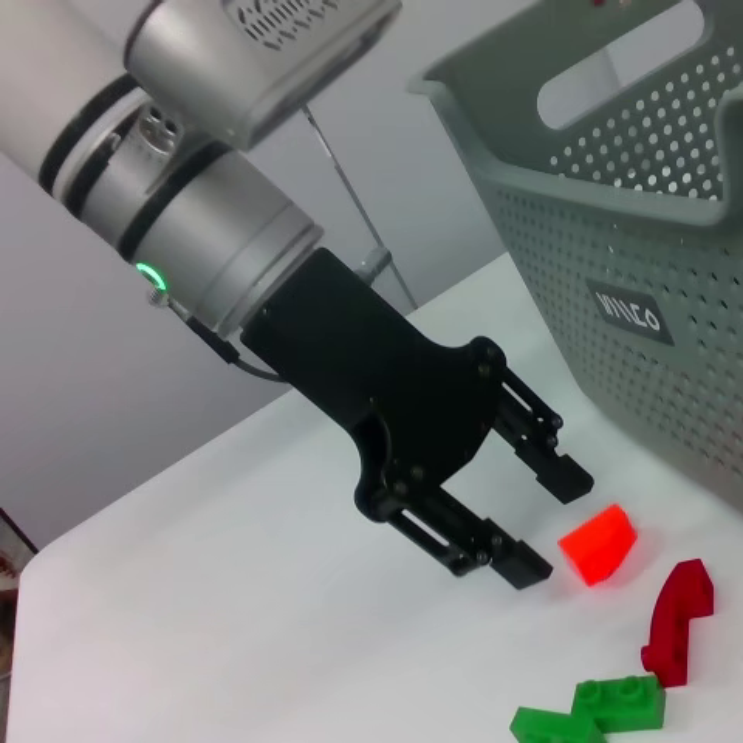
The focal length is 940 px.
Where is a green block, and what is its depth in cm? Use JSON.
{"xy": [624, 705], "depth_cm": 33.4}
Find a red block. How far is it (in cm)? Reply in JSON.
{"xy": [596, 548], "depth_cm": 39.5}
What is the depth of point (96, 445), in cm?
81.4
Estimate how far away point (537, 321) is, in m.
0.644
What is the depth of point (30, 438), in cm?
79.8
